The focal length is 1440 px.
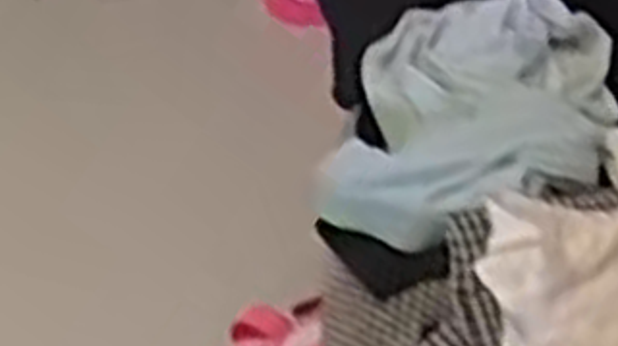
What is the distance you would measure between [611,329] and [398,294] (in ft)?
0.748

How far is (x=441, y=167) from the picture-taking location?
79.0 cm

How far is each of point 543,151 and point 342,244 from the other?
0.433 ft

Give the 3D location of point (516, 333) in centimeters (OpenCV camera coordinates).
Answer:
(8.5, 6.5, 58.0)

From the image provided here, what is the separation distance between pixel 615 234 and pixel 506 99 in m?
0.254

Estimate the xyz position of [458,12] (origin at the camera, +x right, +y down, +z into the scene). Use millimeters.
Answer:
(91, -97, 877)

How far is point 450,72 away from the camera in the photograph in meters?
0.855

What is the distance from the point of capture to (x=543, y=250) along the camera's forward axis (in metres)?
0.588

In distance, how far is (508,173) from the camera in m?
0.781

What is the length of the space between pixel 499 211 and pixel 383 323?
7.96 inches

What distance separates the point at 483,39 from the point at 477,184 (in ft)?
0.387

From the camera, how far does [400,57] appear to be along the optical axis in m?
0.887

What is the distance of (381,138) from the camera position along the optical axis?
0.854 meters

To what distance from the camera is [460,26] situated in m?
0.867

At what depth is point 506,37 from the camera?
858 millimetres

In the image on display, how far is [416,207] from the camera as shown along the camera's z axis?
79.0 centimetres

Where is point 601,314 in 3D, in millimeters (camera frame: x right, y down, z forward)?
(118, 57, 573)
